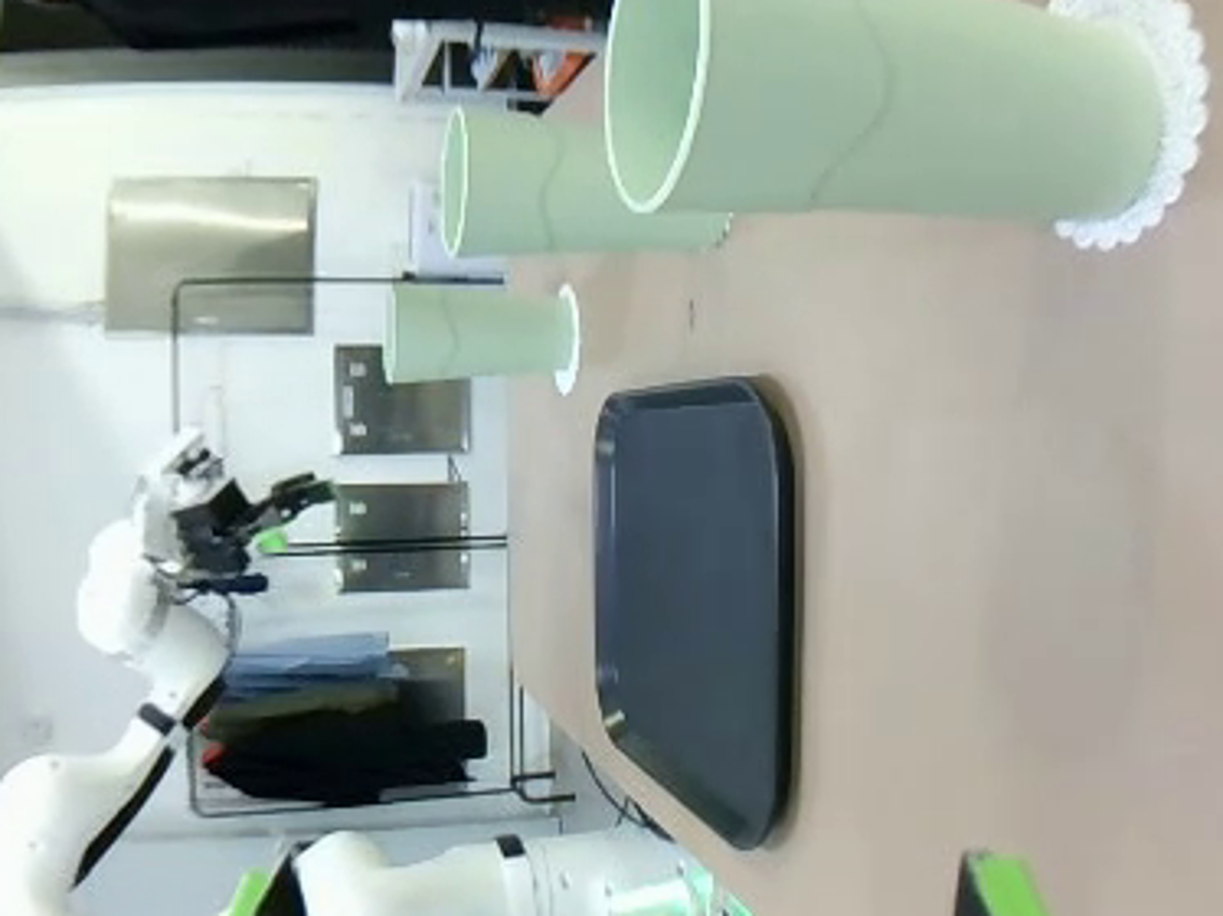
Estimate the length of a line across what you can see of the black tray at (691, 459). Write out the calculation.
Actual span ≈ 26.2 cm
Edge pixels: (694, 384), (694, 812)
Span in pixels = 812 - 384 = 428 px
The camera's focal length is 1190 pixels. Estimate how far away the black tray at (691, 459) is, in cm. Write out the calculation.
Depth = focal length * actual span / span in pixels = 1190 * 26.2 / 428 = 72.8 cm
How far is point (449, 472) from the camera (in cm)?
452.6
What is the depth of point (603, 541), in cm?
90.9
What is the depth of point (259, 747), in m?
4.23
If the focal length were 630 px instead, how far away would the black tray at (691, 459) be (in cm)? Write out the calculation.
Depth = focal length * actual span / span in pixels = 630 * 26.2 / 428 = 38.6 cm
